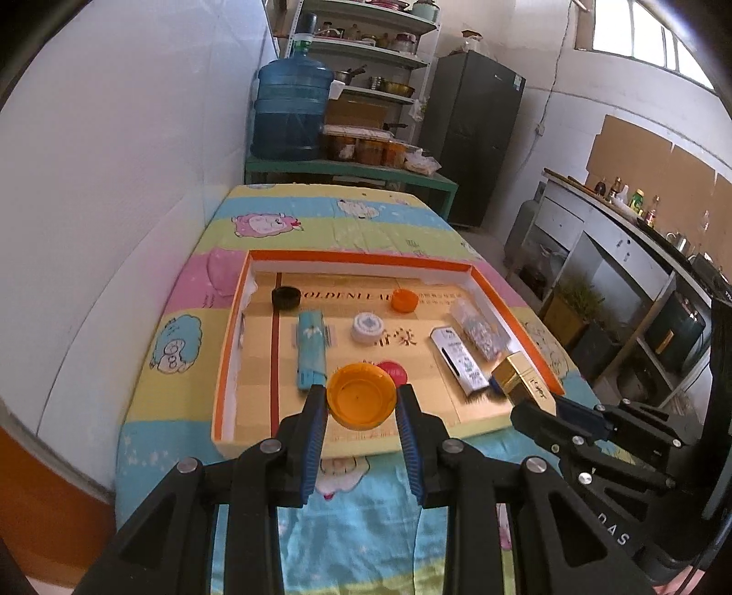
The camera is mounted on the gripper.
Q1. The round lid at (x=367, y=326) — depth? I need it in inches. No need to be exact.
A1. 10 inches from the camera.

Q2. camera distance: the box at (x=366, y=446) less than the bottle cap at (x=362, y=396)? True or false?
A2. false

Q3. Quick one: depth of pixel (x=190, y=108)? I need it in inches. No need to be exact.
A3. About 10 inches.

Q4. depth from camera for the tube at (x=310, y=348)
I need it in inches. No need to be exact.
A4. I'd estimate 9 inches.

